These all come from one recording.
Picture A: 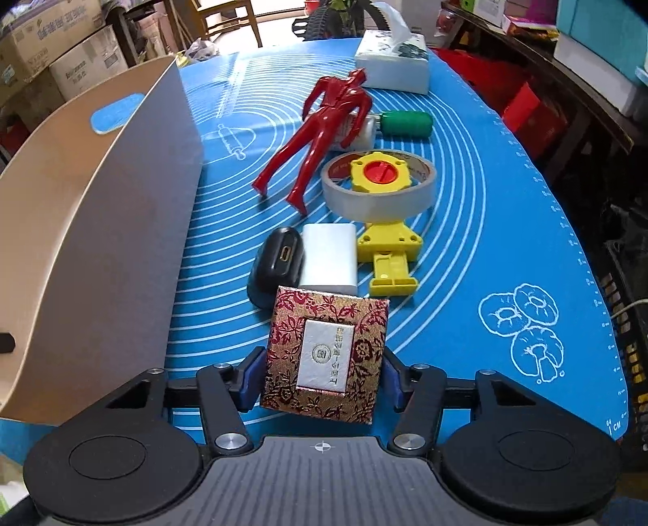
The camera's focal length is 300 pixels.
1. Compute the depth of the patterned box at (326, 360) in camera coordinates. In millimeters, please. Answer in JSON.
{"value_mm": 119}
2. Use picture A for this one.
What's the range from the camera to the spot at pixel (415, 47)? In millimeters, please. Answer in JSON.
{"value_mm": 275}
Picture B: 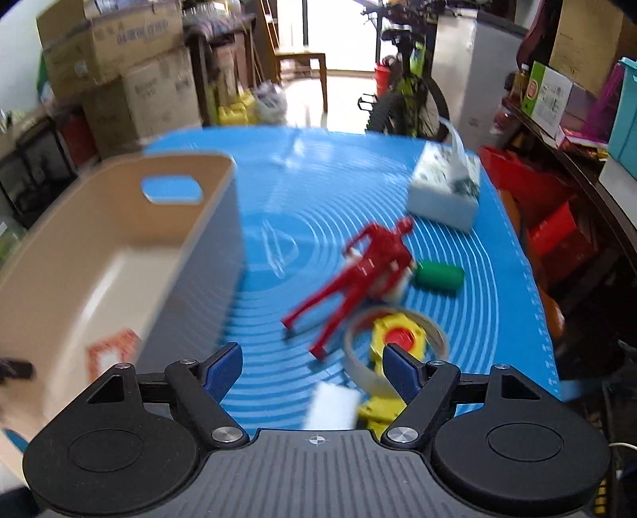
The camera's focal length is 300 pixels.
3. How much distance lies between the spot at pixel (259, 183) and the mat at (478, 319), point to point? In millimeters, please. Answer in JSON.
{"value_mm": 336}
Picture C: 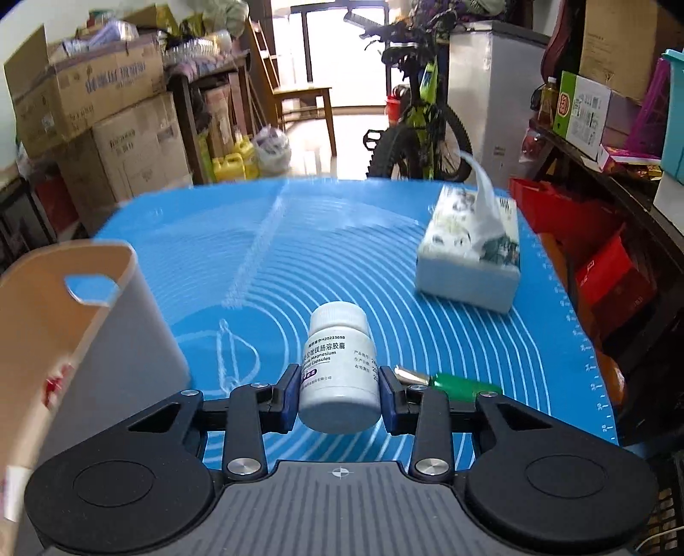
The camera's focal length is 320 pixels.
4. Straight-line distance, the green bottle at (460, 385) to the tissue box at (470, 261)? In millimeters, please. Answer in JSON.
{"value_mm": 101}
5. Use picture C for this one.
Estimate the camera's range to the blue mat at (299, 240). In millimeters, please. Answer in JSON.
{"value_mm": 356}
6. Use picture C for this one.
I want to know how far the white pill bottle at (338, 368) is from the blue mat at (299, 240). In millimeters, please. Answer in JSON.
{"value_mm": 258}
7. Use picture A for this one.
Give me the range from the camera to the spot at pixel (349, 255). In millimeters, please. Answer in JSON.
{"value_mm": 181}
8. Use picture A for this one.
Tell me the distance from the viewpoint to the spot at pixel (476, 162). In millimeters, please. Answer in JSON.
{"value_mm": 245}
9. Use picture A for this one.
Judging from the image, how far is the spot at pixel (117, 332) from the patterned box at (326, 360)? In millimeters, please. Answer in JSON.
{"value_mm": 101}
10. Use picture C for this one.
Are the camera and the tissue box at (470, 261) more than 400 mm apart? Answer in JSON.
{"value": false}
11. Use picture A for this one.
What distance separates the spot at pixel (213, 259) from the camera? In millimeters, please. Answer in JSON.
{"value_mm": 214}
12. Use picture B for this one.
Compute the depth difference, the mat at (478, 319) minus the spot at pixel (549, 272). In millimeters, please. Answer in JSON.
{"value_mm": -388}
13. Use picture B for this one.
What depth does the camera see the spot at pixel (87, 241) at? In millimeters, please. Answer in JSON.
{"value_mm": 263}
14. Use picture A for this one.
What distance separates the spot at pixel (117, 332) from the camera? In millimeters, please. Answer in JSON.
{"value_mm": 121}
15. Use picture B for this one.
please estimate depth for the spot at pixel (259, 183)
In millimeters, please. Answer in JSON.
{"value_mm": 410}
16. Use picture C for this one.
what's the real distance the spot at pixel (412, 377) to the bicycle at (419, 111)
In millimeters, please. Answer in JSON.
{"value_mm": 801}
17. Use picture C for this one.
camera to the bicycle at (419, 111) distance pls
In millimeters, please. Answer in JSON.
{"value_mm": 741}
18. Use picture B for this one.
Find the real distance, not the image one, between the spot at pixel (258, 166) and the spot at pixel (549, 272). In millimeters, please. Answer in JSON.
{"value_mm": 791}
